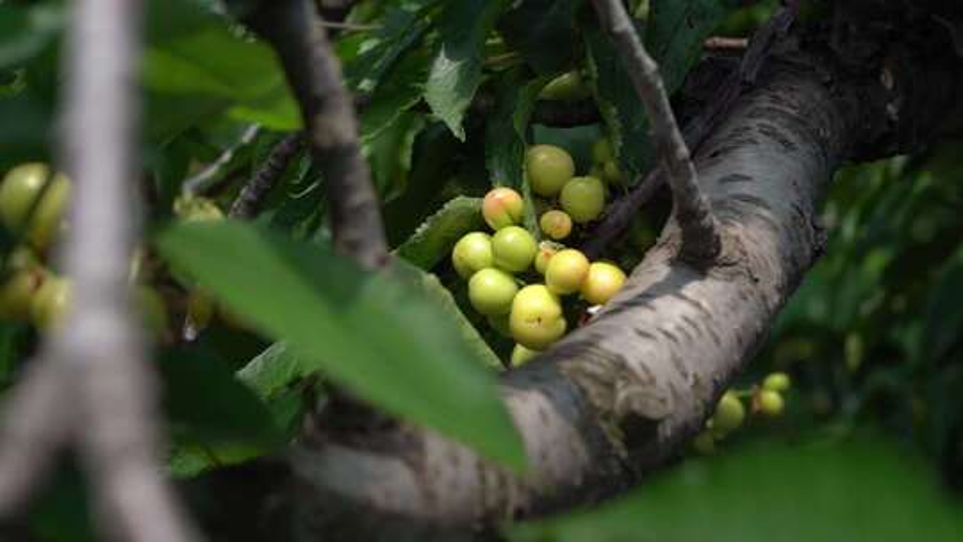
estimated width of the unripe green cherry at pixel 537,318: 1.5 centimetres
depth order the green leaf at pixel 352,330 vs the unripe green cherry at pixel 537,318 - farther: the unripe green cherry
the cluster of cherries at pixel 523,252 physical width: 4.9 centimetres
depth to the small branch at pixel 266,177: 58.1 centimetres
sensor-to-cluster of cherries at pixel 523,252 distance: 59.5 centimetres
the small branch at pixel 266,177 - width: 0.7 centimetres
